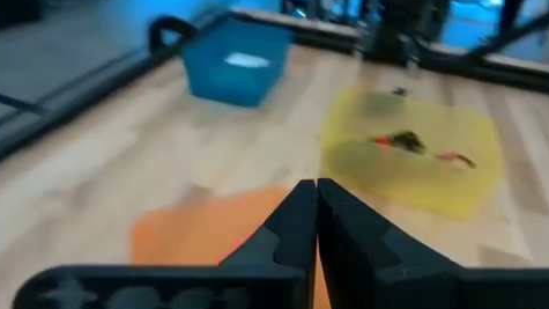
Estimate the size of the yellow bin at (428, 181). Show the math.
Physical size ≈ 18.0 cm
Edges: (323, 134), (501, 172)
Apparent size = √((501 - 323)² + (172 - 134)²) = 182 px
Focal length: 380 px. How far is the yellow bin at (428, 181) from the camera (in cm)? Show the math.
Distance from the camera = focal length × physical size / apparent size = 380 × 18.0 / 182 = 37.6 cm
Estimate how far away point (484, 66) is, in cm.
73.9
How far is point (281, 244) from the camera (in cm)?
6.6
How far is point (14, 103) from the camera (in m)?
2.081
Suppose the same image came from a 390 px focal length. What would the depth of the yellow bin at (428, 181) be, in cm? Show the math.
Distance from the camera = focal length × physical size / apparent size = 390 × 18.0 / 182 = 38.6 cm
